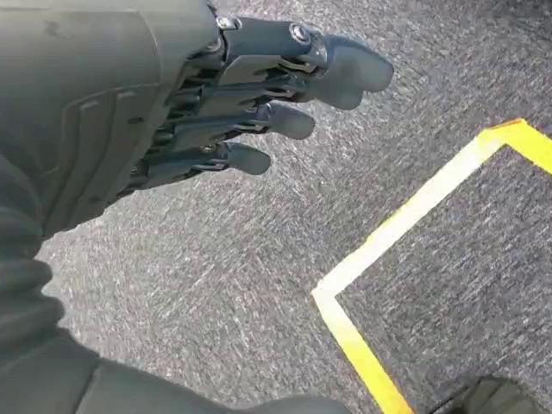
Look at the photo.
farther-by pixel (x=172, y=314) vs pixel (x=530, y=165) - 262 millimeters
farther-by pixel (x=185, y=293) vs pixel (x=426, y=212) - 198 millimeters
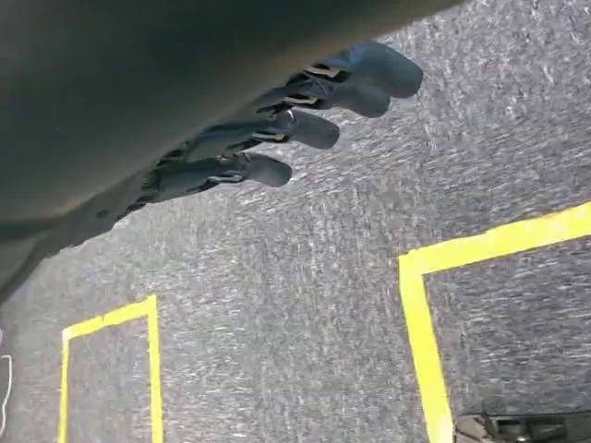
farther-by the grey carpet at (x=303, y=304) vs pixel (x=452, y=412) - 147 millimeters
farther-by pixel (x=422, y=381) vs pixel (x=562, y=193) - 83 millimeters
